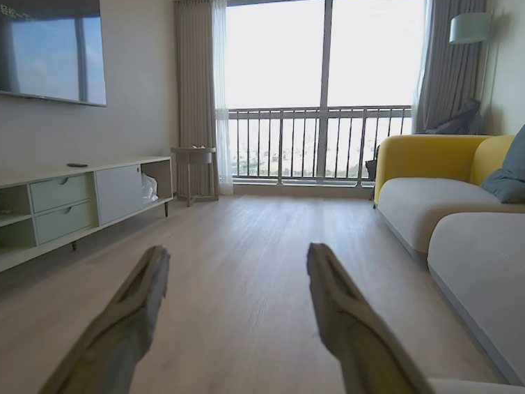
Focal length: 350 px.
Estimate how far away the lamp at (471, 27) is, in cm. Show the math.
Real span ~ 31.8 cm
Opposite edges: (450, 29), (490, 26)
Span in pixels = sqrt((490 - 450)**2 + (29 - 26)**2) = 40 px
Depth = focal length * real span / span in pixels = 350 * 31.8 / 40 = 278.2 cm
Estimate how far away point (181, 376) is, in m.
0.982
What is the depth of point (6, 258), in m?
1.398
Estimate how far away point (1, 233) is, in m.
1.537
